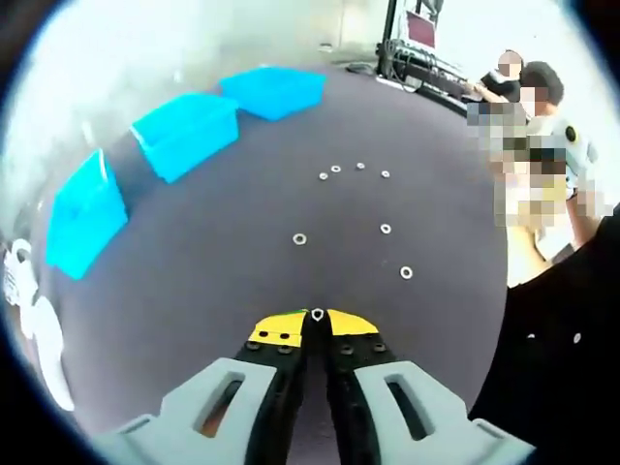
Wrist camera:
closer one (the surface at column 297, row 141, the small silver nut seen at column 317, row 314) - The small silver nut seen at column 317, row 314.
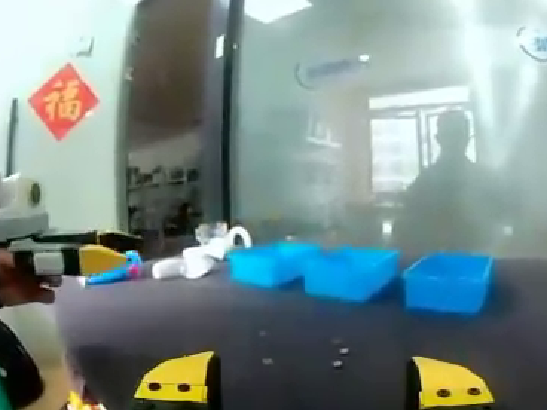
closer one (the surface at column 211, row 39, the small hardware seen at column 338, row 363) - The small hardware seen at column 338, row 363.
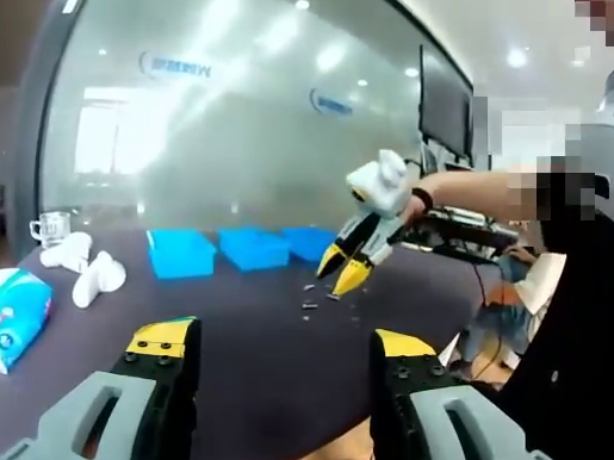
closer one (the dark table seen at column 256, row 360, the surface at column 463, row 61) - The dark table seen at column 256, row 360.
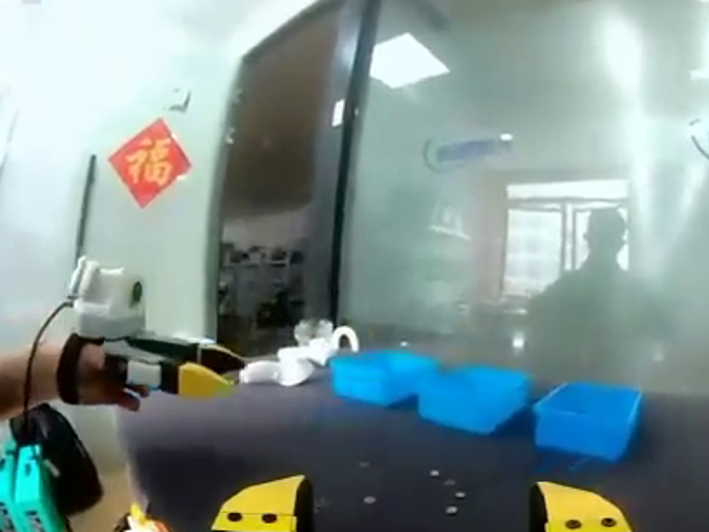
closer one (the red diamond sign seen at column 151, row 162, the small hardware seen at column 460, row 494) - The small hardware.
